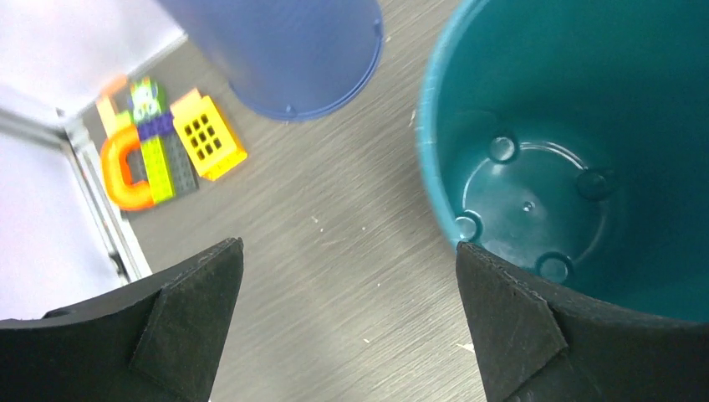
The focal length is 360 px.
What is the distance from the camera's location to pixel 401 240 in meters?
0.455

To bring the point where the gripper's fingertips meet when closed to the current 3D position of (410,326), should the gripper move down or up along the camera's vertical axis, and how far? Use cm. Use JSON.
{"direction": "down", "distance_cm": 13.0}

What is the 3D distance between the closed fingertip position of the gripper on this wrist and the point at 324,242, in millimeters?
328

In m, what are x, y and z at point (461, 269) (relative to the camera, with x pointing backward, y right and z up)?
(-0.142, 0.042, -0.026)

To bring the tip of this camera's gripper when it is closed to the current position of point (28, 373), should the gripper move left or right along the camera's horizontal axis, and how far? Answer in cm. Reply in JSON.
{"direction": "left", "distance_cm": 4.7}

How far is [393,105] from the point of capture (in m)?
0.488

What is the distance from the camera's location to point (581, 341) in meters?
0.068

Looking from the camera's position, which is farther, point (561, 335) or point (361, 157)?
point (361, 157)

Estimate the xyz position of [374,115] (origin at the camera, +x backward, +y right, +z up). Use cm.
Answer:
(-49.0, 2.8, 11.9)

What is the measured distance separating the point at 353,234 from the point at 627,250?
0.973 feet

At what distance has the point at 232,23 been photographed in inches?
12.96

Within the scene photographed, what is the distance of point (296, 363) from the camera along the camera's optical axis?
454mm

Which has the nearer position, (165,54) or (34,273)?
(34,273)

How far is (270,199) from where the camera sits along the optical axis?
499mm

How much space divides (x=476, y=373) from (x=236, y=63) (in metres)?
0.443

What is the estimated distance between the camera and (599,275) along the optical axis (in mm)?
379

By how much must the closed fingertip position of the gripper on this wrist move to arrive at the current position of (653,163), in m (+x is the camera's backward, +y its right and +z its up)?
(-0.174, 0.273, 0.054)

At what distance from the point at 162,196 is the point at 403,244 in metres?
0.343

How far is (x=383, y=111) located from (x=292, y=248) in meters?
0.220

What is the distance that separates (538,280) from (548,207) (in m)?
0.374

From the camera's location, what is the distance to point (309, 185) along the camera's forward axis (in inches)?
19.33

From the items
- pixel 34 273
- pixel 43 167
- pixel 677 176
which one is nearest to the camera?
pixel 677 176

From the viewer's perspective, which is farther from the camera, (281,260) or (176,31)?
(176,31)

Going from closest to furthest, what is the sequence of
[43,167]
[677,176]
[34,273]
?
1. [677,176]
2. [34,273]
3. [43,167]

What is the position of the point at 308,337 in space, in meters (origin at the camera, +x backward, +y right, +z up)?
(-0.457, -0.057, -0.170)

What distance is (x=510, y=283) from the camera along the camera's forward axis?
0.098 meters

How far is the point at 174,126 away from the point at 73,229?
0.736 feet
